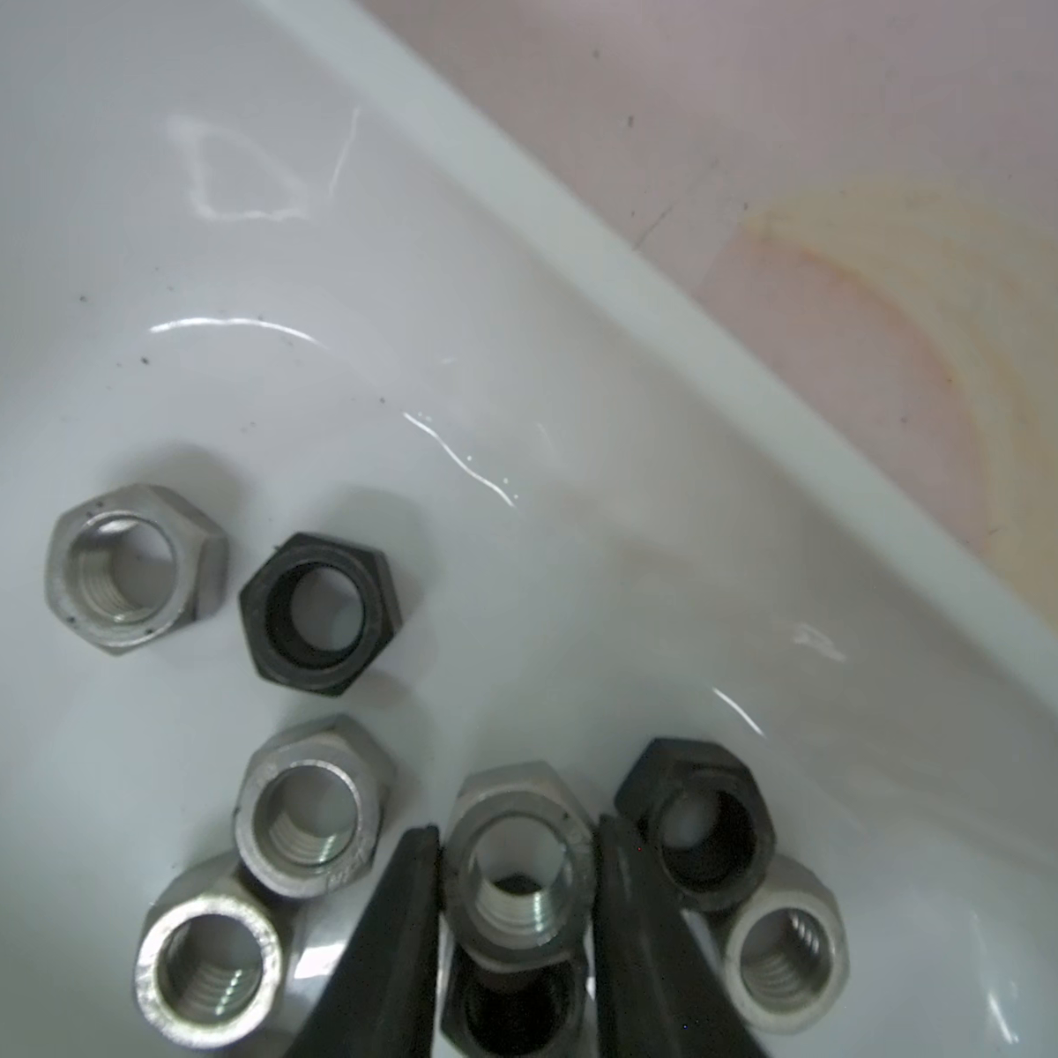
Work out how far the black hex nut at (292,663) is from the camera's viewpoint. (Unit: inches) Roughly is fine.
4 inches
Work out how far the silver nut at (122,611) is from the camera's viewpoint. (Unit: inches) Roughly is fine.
4 inches
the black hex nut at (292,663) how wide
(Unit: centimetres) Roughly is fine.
3 centimetres
